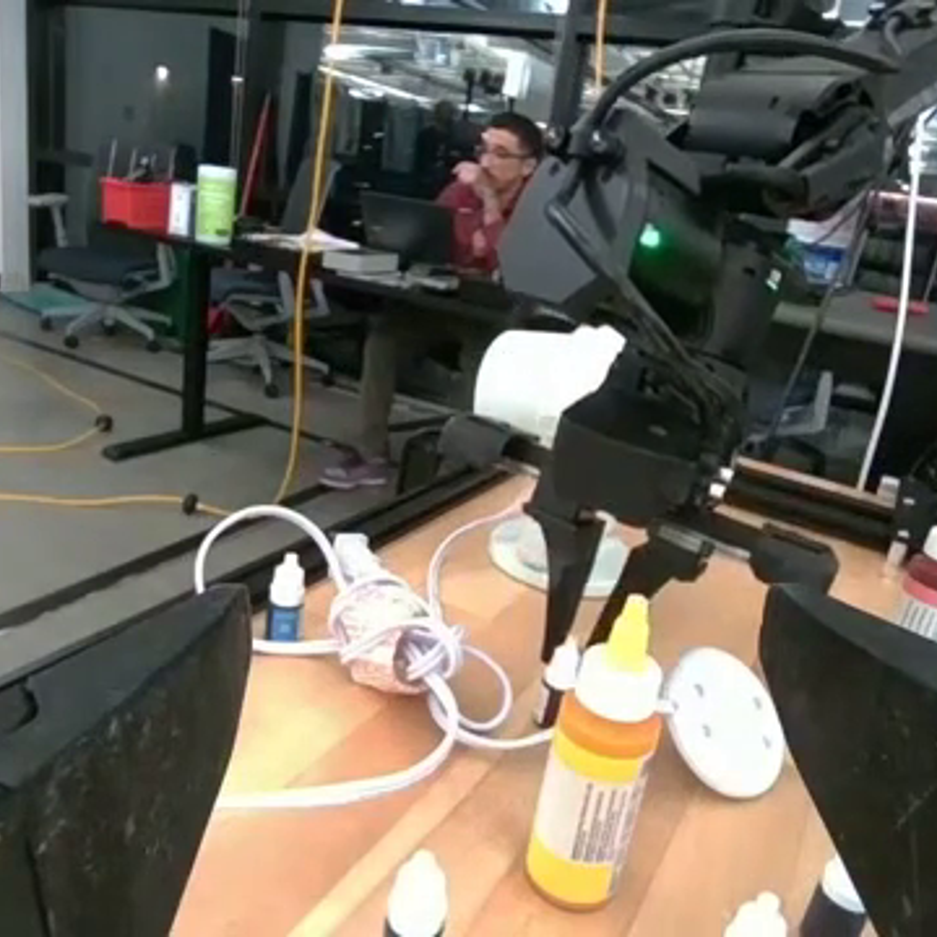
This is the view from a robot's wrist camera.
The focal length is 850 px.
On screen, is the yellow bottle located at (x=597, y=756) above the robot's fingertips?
No.

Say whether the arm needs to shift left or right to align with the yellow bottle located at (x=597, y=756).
That's right.

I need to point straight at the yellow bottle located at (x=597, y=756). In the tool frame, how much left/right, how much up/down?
Move the gripper 1.7 in right and 5.1 in down.

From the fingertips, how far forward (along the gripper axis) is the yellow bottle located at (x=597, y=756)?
Looks like 5.4 in.

